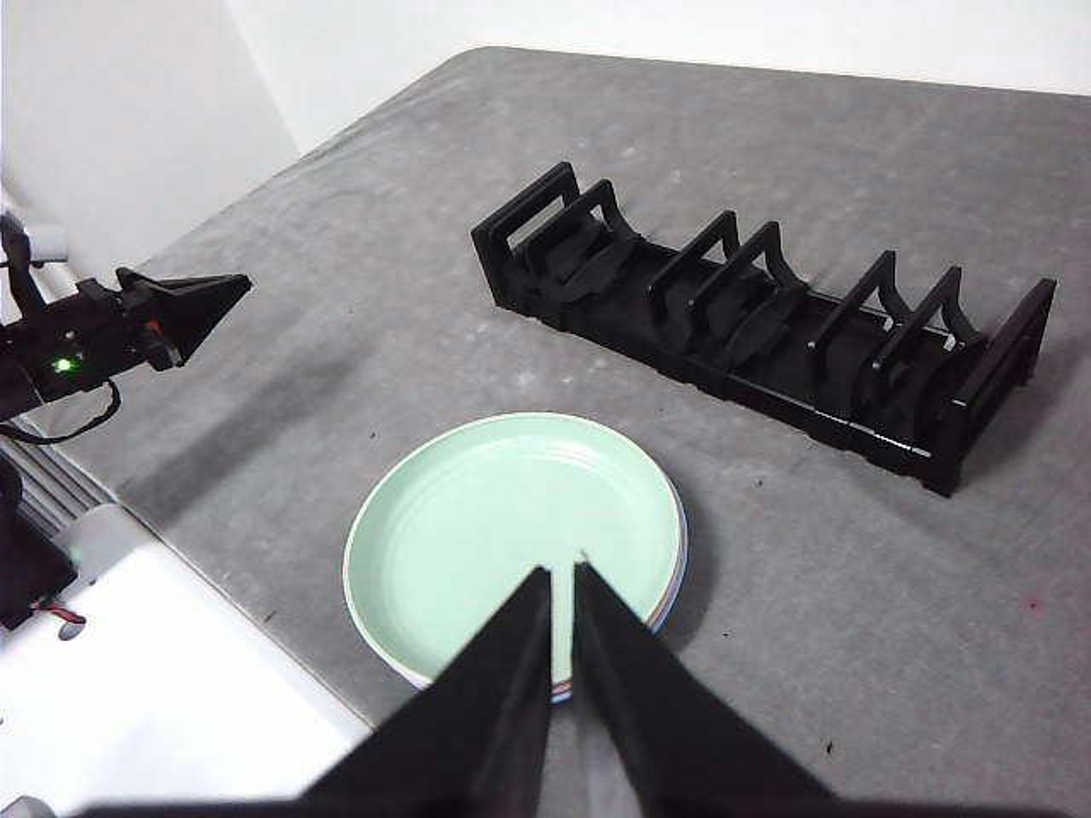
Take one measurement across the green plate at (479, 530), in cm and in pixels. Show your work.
Actual size: about 21.1 cm
Edges: (349, 536), (686, 570)
Size in the image = sqrt((686 - 349)^2 + (570 - 536)^2) = 339 px
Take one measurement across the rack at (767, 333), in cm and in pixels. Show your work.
Actual size: about 40.6 cm
Edges: (481, 264), (1013, 391)
Size in the image = sqrt((1013 - 481)^2 + (391 - 264)^2) = 547 px
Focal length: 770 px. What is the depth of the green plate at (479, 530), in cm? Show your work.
Depth = focal length * actual size / size in the image = 770 * 21.1 / 339 = 47.9 cm
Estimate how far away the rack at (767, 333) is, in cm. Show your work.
Depth = focal length * actual size / size in the image = 770 * 40.6 / 547 = 57.2 cm
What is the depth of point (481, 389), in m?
0.616
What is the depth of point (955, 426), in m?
0.416
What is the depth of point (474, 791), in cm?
6.7
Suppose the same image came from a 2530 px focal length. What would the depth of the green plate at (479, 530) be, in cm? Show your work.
Depth = focal length * actual size / size in the image = 2530 * 21.1 / 339 = 157.5 cm
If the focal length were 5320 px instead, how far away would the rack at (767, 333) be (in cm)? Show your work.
Depth = focal length * actual size / size in the image = 5320 * 40.6 / 547 = 394.9 cm
